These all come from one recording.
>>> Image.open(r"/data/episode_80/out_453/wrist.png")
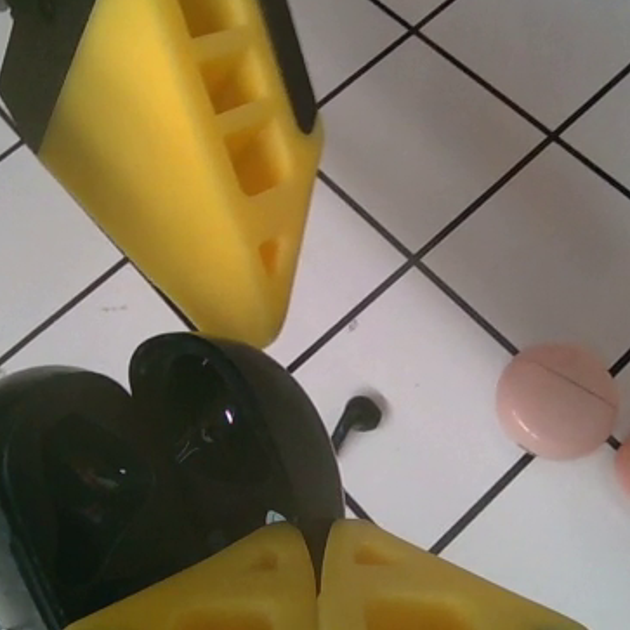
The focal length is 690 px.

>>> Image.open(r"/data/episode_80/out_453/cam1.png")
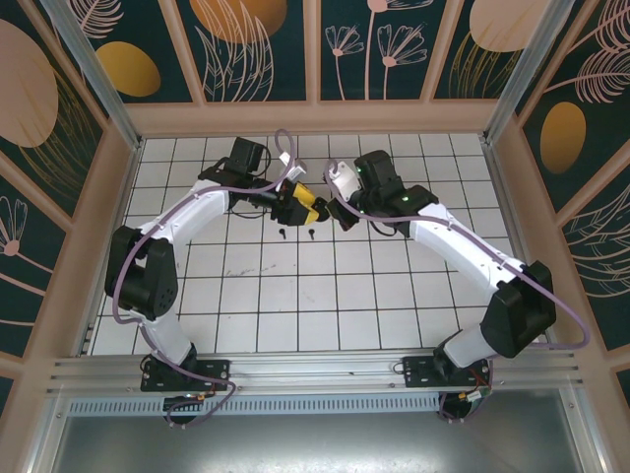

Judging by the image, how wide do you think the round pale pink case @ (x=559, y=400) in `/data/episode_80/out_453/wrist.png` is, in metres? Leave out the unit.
0.049
